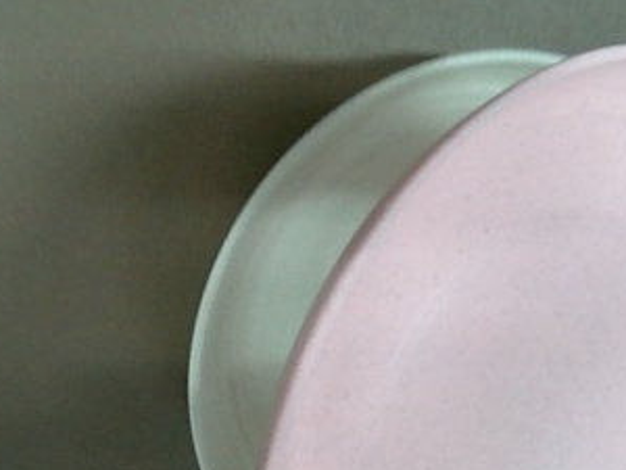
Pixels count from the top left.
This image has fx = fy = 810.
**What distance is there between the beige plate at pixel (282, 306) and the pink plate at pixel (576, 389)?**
8.4 cm.

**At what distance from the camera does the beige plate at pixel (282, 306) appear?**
23.4 cm.

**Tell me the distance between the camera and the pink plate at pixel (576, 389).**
19.5 cm.

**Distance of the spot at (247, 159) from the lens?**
24.4 cm.

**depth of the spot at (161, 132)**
23.5 cm.

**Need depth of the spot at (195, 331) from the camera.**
23.0 cm.

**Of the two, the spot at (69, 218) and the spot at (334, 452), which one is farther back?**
The spot at (69, 218).

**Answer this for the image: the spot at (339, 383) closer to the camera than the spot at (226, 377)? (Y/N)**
Y.

